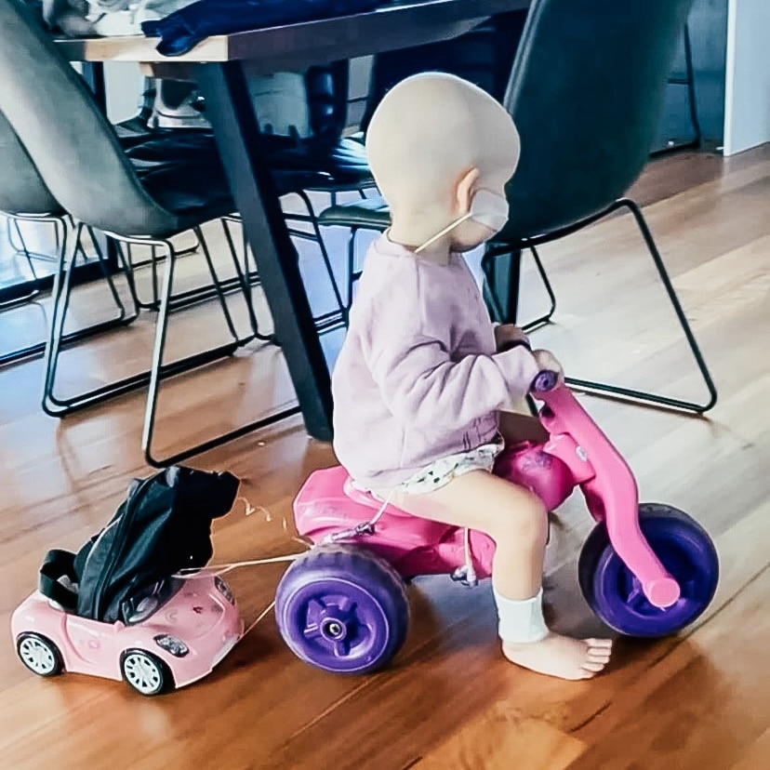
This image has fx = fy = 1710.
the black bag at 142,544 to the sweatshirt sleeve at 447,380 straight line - 0.4 m
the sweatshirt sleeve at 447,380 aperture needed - 0.1 m
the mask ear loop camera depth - 1.9 m
